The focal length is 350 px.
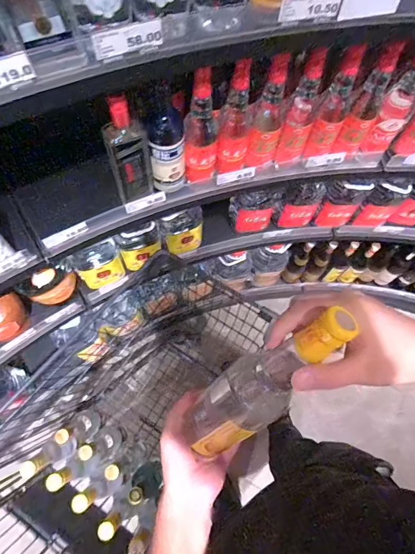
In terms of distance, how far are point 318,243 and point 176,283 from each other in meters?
0.500

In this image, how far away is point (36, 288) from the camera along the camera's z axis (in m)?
0.887

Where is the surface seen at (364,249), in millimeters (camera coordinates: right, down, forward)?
(546, -96, 1210)

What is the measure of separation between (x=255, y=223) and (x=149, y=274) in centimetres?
36.6

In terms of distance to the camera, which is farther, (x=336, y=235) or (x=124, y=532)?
(x=336, y=235)

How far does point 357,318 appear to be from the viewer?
0.935 feet

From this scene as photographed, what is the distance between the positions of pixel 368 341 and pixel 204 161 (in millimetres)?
547

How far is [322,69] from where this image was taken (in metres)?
0.615

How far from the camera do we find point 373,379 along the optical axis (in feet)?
0.922

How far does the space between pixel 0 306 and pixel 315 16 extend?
866 mm

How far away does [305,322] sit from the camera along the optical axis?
11.74 inches

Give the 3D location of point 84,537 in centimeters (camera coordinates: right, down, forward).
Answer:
(-25.1, 53.0, 71.1)

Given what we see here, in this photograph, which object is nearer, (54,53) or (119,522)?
(54,53)

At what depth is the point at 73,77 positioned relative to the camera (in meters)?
0.453

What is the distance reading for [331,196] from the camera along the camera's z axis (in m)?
1.002

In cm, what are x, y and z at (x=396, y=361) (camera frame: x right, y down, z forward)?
(15.3, 6.8, 28.3)

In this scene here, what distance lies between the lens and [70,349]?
1172 mm

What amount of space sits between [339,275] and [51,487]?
1127 mm

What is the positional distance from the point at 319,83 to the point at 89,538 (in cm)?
99.7

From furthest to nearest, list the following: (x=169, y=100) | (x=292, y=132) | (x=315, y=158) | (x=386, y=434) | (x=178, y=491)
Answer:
(x=386, y=434) > (x=315, y=158) > (x=292, y=132) > (x=169, y=100) > (x=178, y=491)

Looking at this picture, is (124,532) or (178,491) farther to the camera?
(124,532)

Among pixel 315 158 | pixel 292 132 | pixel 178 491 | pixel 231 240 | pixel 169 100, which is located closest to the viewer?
pixel 178 491

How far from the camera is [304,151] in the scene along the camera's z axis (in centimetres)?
78.2
